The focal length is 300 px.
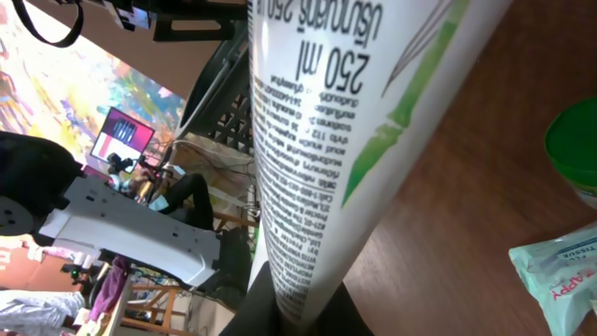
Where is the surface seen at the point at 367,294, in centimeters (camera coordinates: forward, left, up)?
(40.0, -9.6, -16.9)

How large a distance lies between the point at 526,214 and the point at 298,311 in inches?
12.81

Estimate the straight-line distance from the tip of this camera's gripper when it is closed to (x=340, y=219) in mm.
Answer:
47

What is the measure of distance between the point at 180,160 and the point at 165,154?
0.424 feet

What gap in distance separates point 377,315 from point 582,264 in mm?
215

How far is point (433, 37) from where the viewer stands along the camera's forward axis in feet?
0.121

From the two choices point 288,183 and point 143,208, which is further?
point 143,208

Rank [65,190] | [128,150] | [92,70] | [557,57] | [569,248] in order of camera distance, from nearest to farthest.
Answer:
1. [569,248]
2. [65,190]
3. [557,57]
4. [92,70]
5. [128,150]

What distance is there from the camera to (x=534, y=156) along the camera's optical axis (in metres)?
0.318

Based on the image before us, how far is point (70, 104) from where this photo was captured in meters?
2.240

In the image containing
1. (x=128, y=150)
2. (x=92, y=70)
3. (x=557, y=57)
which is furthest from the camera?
(x=128, y=150)

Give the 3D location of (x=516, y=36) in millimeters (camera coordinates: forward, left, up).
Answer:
(409, -301, 178)

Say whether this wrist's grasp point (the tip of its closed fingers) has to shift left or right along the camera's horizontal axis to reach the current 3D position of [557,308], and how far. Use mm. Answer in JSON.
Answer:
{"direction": "right", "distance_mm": 203}

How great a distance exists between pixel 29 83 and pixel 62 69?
0.863 feet

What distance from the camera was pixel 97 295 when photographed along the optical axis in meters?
1.517

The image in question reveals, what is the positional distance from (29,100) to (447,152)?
2830 mm

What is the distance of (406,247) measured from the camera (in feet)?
1.270

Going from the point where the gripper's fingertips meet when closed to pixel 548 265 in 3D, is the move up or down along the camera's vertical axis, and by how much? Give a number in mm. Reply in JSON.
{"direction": "down", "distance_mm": 46}

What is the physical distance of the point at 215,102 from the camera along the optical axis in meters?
0.421

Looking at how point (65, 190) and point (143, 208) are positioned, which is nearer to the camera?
point (65, 190)

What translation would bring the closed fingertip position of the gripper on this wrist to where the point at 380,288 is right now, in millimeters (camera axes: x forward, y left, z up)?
(294, -109, -122)

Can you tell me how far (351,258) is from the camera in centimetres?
6.2

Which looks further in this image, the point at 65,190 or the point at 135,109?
the point at 135,109

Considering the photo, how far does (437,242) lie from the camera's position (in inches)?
14.09

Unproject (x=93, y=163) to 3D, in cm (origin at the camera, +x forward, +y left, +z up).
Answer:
(244.3, 164.4, 2.8)

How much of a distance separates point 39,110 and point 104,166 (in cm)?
58.7

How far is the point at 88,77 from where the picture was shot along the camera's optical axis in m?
2.165
